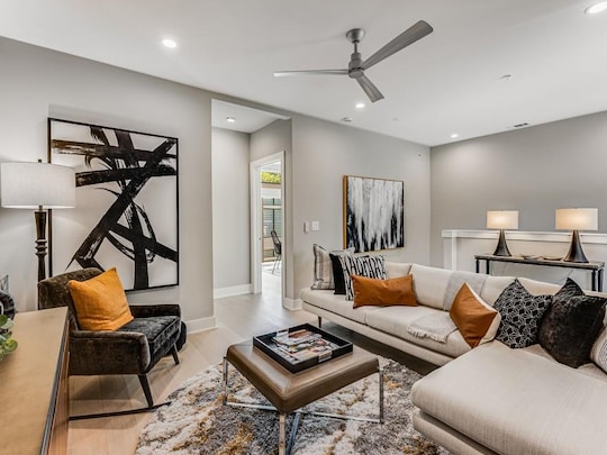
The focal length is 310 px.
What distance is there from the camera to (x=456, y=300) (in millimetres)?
2470

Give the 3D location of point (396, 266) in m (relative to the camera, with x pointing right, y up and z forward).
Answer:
(0.99, -0.42, 3.36)

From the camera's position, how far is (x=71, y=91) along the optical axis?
276cm

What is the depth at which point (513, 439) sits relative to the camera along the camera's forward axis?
4.29 feet

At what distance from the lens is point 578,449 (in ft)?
3.91

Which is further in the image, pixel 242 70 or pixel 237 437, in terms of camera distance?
pixel 242 70

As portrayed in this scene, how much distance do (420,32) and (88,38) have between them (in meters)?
2.57

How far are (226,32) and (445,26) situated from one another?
1.69 m

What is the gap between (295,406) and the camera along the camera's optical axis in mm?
1558

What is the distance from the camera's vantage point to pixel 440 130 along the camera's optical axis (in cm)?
530

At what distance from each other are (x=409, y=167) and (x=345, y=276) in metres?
3.56

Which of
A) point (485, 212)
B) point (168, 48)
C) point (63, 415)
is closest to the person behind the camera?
point (63, 415)

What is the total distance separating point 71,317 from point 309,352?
1644mm

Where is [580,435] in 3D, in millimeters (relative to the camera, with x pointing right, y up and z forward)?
(1090, -817, 1256)

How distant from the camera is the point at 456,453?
4.94 feet

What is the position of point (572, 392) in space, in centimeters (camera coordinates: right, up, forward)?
(129, -79, 153)

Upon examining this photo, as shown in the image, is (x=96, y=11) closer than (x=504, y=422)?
No

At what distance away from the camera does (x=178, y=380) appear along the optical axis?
2.46 m

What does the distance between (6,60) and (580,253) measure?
6518 millimetres

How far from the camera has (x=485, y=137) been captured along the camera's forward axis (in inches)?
224

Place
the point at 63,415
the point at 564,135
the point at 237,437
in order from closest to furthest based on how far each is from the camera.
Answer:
the point at 63,415 < the point at 237,437 < the point at 564,135

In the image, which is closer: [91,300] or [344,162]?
[91,300]

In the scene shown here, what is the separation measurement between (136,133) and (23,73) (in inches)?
36.2
